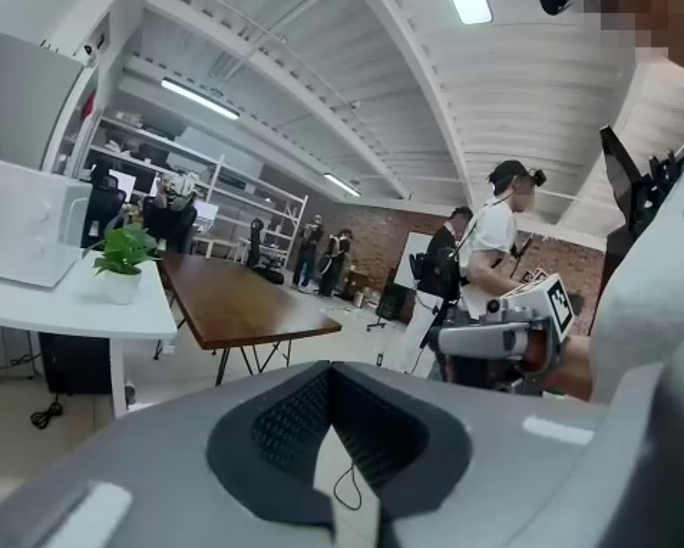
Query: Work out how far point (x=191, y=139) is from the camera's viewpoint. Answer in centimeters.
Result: 324.6 centimeters
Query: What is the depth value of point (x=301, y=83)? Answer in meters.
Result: 2.111 meters
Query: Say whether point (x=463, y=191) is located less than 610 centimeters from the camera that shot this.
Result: yes
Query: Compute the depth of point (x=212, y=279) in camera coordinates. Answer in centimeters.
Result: 95.0 centimeters
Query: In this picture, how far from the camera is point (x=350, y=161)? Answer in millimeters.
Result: 4179 millimeters
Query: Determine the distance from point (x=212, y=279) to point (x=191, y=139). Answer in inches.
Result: 166.4 inches
